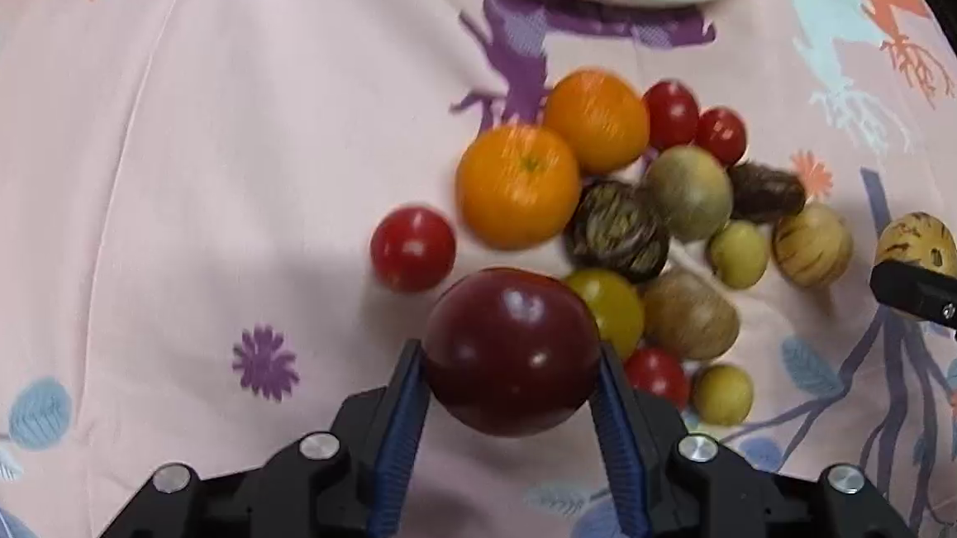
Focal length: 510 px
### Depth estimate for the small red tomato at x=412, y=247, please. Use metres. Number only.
0.169

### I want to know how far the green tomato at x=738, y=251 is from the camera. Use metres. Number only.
0.201

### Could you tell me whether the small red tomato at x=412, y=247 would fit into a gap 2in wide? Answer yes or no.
Yes.

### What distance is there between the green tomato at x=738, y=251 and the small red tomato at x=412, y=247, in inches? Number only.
5.3

